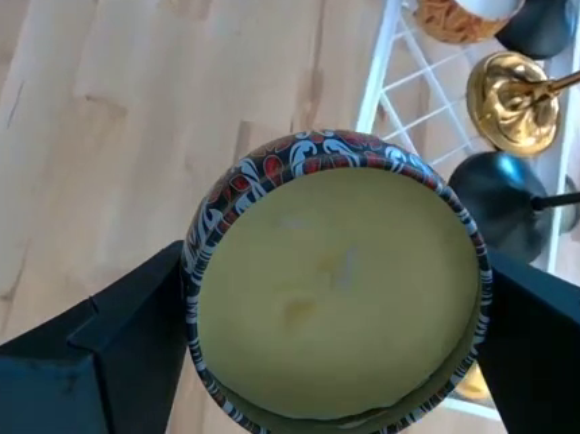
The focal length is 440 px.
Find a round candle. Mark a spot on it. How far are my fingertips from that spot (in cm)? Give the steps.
Where the fingertips would meet: pixel (332, 265), depth ~ 10.9 cm
Round candle: pixel (339, 291), depth ~ 8.8 cm
Ahead = object depth - fingertip depth = 8.8 - 10.9 = -2.1 cm
Right of the fingertips ~ -0.1 cm
Down from the fingertips ~ 0.2 cm
Straight-line distance = sqrt(ahead**2 + right**2 + down**2) = sqrt((-2.1)**2 + (-0.1)**2 + 0.2**2) = 2.1 cm
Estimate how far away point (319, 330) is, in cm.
8.9
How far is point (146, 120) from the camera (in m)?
0.350
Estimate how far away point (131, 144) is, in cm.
34.4
